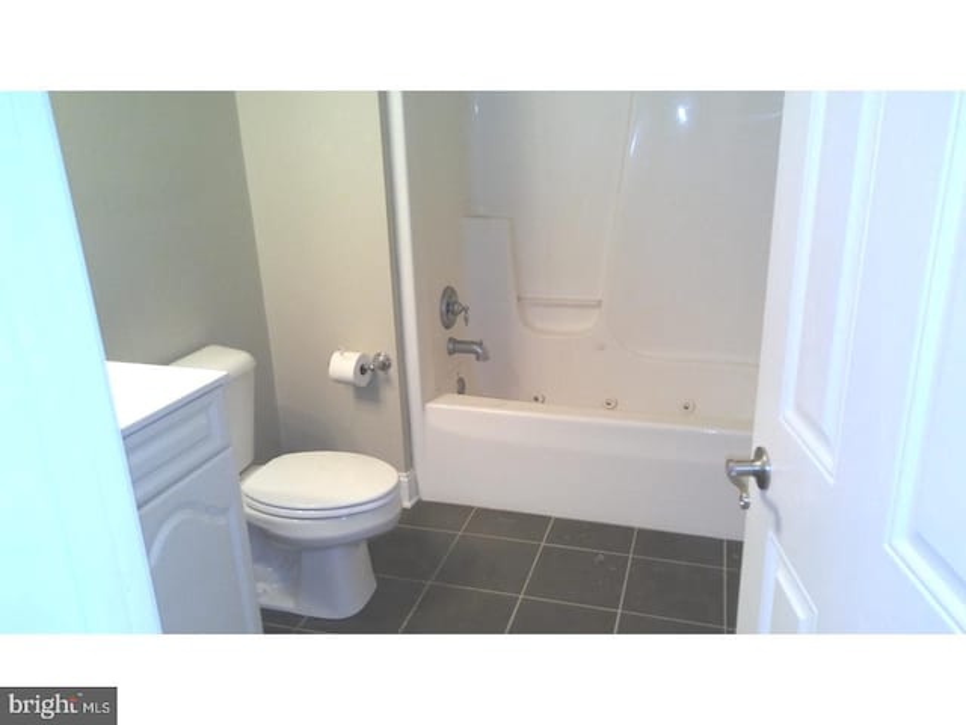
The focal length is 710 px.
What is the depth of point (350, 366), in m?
2.38
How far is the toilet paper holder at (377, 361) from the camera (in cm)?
243.0
